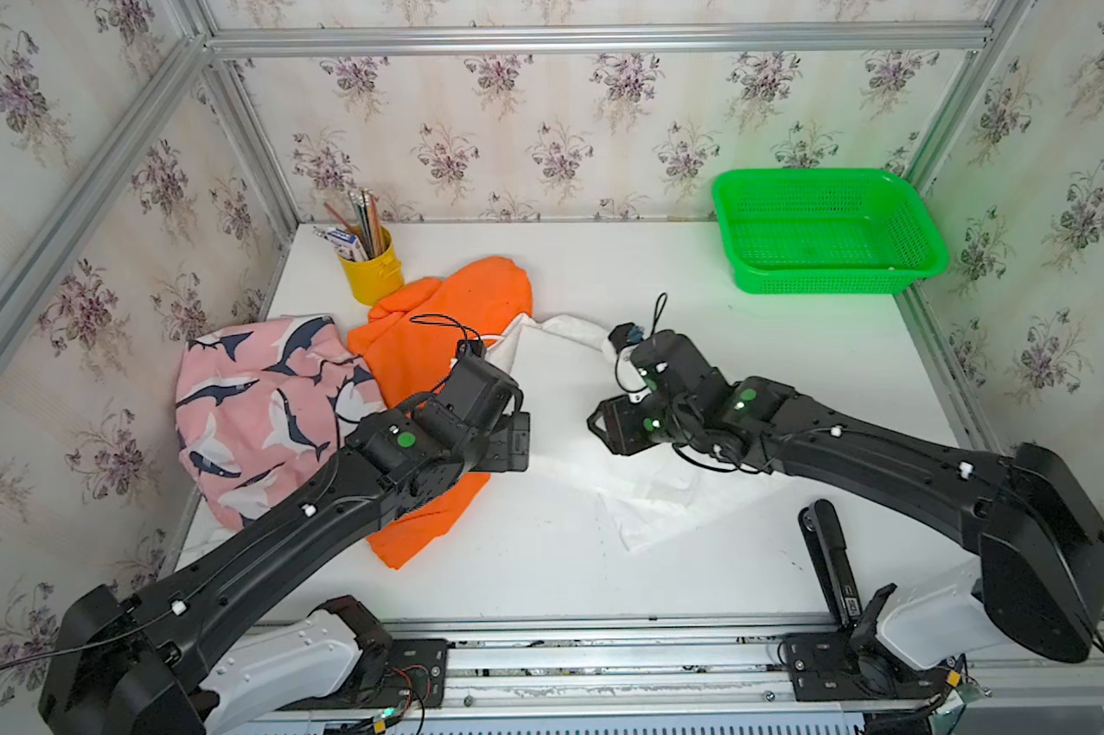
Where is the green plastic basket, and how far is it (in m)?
(787, 232), 1.227 m
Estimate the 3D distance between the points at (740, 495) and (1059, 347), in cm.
49.1
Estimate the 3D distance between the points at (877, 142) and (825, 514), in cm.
68.1
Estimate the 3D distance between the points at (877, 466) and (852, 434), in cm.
3.6
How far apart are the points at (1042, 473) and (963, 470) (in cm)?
4.8
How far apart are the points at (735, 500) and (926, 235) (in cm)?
60.1
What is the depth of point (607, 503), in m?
0.885
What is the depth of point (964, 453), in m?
0.482
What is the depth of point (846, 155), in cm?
117.6
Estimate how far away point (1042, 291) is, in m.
0.910
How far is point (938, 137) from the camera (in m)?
1.102
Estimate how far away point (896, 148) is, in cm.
116.6
